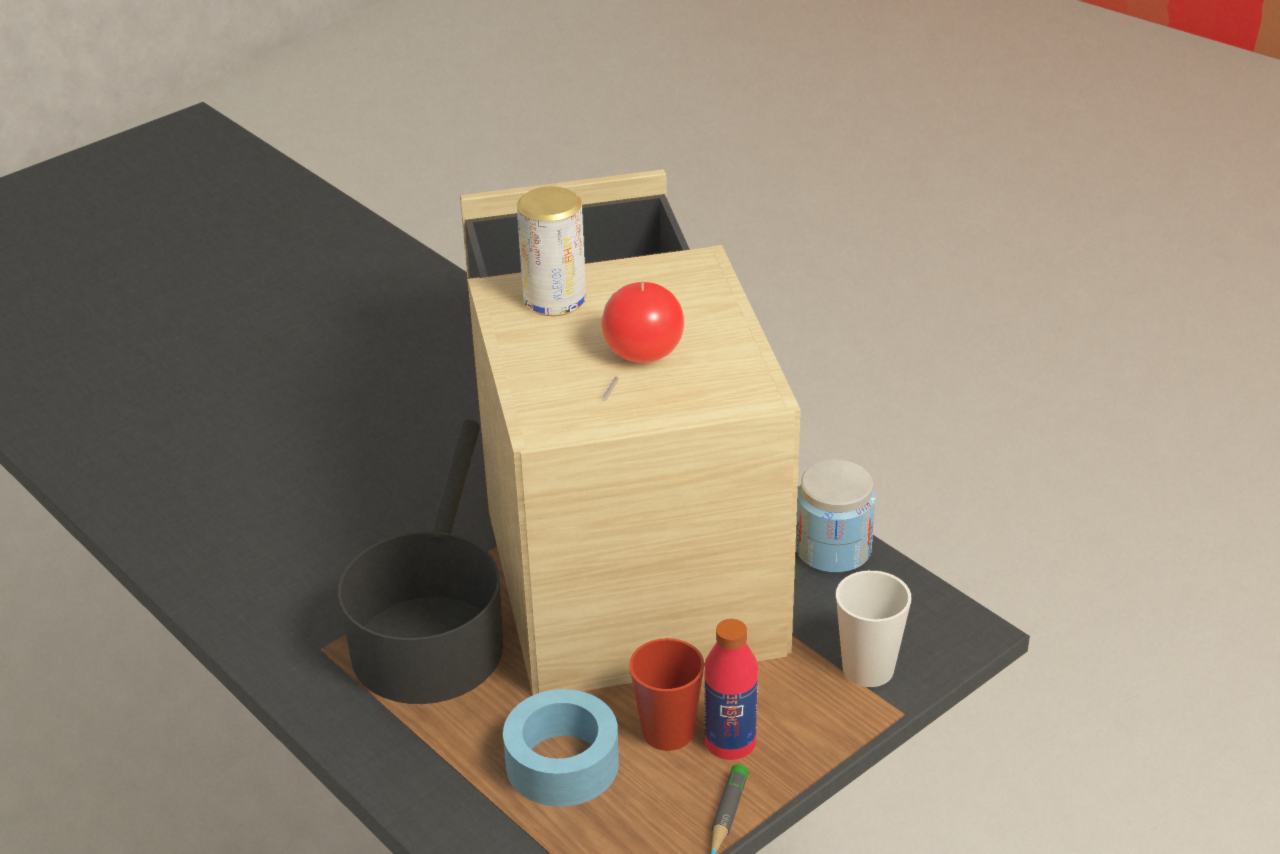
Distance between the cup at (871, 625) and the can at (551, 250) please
1.6 feet
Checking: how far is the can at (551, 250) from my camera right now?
6.3 feet
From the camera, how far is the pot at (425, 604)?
6.9 feet
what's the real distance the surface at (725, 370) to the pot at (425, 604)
1.5 feet
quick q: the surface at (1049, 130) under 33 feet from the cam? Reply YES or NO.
YES
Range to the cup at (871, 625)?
6.3 feet
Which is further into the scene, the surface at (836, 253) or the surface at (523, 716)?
The surface at (836, 253)
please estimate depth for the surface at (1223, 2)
16.0 feet
